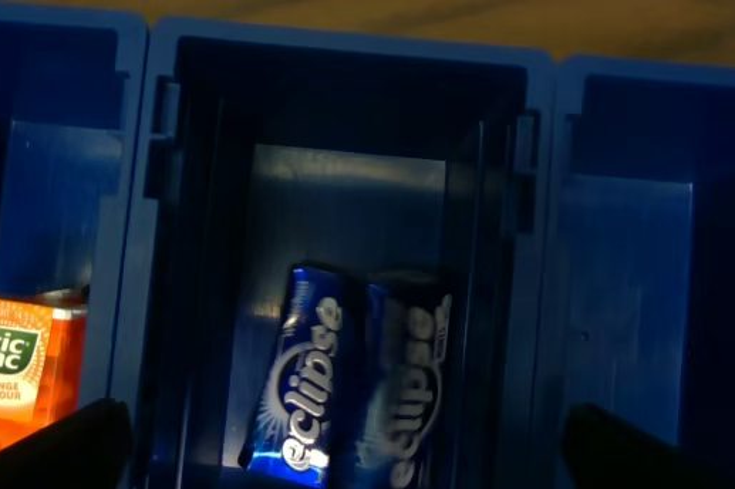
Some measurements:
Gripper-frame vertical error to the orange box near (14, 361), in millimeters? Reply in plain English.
For the arm to point straight at the orange box near (14, 361), its up/down shift in the end effector's frame is 21 millimeters down.

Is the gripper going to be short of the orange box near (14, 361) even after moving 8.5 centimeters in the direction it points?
no

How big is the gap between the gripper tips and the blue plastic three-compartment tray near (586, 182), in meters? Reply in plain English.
From the end effector fingertips to the blue plastic three-compartment tray near (586, 182) it is 0.147 meters.

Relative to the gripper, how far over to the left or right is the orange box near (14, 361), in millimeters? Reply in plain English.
The lateral offset of the orange box near (14, 361) from the gripper fingertips is 105 millimeters to the left.

